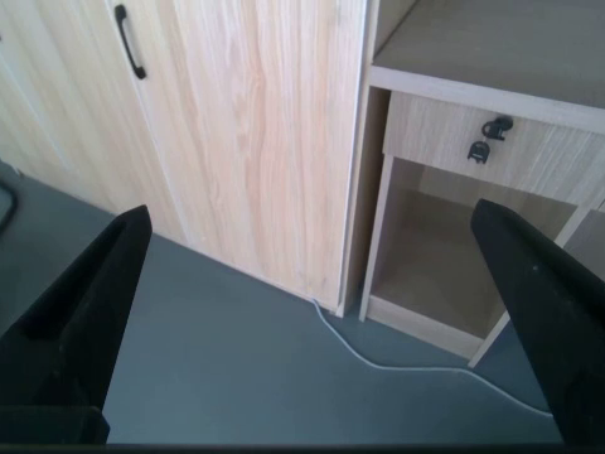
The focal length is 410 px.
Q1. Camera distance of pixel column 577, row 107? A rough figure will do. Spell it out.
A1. forty-seven centimetres

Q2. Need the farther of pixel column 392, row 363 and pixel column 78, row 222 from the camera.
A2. pixel column 78, row 222

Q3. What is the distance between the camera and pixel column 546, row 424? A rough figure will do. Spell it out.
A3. eighty-eight centimetres

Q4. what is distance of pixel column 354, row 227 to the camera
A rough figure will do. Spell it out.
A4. seventy-six centimetres

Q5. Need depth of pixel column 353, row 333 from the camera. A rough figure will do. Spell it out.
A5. ninety-eight centimetres

